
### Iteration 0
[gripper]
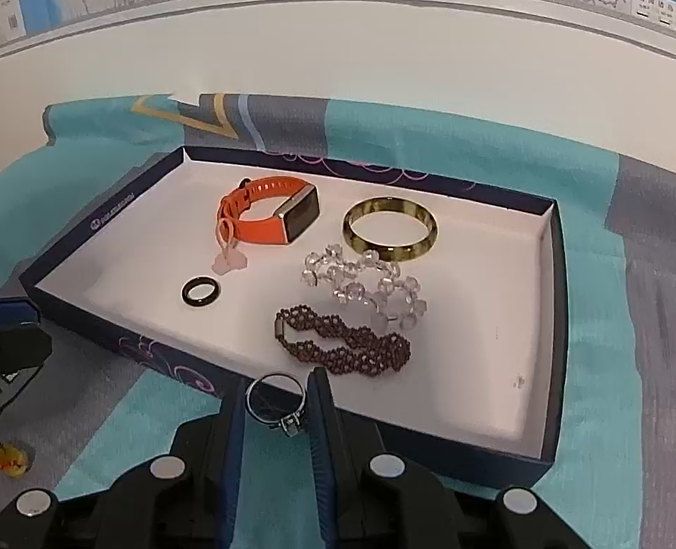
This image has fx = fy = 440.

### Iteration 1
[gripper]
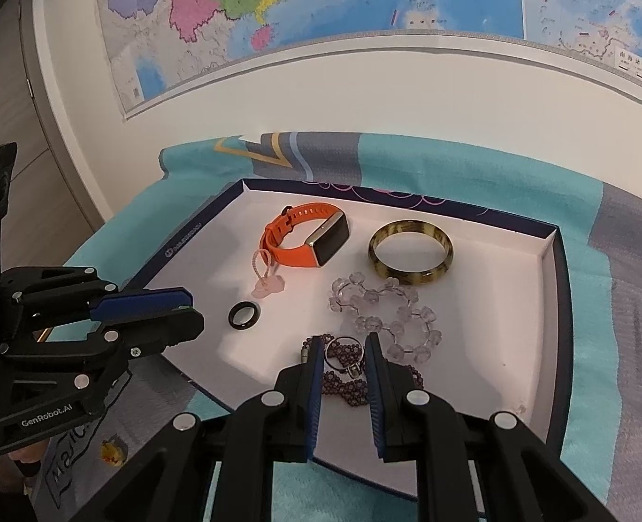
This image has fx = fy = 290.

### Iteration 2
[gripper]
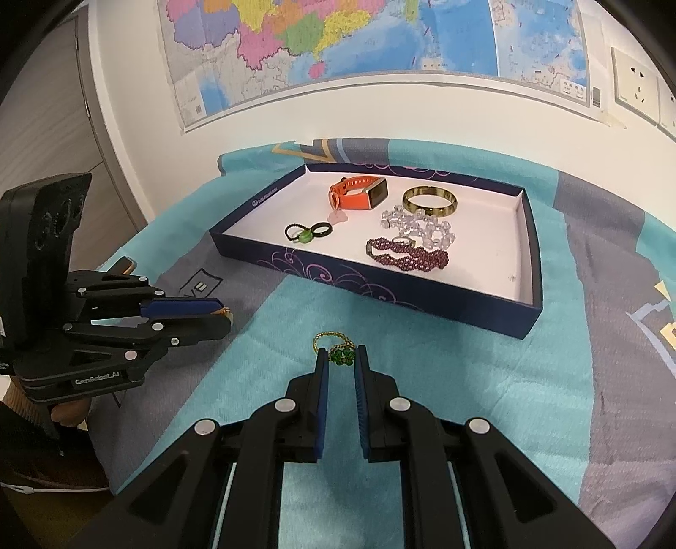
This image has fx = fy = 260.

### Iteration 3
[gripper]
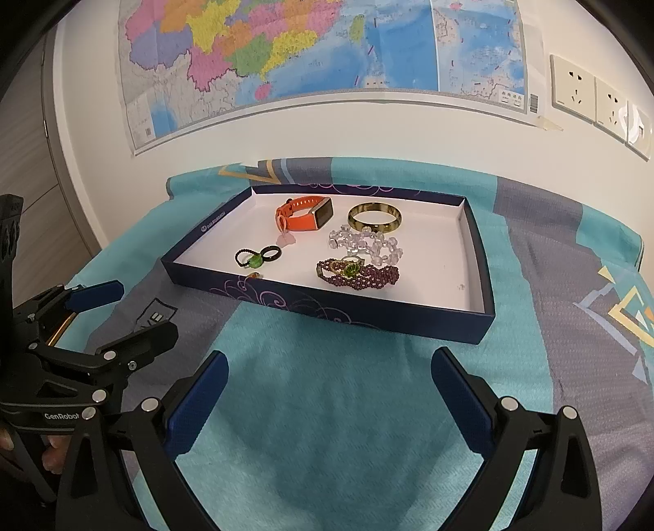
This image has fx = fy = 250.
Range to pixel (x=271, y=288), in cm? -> About 17.8 centimeters
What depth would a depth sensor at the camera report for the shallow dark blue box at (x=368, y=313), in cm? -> About 16.1 centimeters
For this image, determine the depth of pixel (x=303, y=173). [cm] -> About 38.1 centimeters
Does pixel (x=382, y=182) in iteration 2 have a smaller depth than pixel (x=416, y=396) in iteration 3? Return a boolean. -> False
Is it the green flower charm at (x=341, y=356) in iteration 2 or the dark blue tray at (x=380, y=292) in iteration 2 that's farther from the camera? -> The dark blue tray
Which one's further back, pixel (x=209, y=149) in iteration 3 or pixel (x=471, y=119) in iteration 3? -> Pixel (x=209, y=149) in iteration 3
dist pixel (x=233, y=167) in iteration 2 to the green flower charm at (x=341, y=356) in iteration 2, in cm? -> About 56.3 centimeters
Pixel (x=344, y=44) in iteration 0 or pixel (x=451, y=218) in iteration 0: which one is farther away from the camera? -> Pixel (x=344, y=44) in iteration 0
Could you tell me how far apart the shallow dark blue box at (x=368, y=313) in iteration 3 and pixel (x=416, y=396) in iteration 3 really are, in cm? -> About 6.2 centimeters
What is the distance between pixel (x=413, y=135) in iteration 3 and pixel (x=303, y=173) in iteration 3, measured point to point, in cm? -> About 18.6 centimeters
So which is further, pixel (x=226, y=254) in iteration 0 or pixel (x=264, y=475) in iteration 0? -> Pixel (x=226, y=254) in iteration 0
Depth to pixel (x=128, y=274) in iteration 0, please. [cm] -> About 26.1 centimeters
